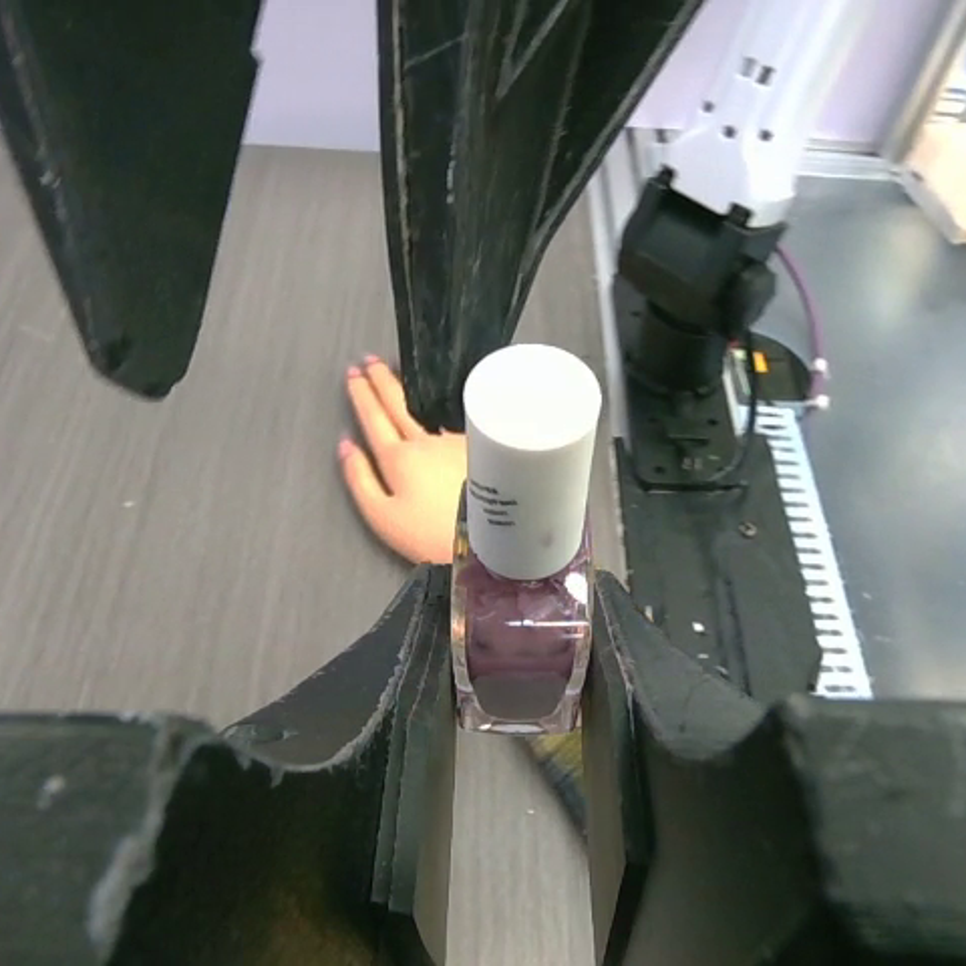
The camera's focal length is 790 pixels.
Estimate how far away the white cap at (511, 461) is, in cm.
9.0
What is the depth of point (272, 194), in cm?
63.4
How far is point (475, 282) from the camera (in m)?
0.087
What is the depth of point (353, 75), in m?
0.663
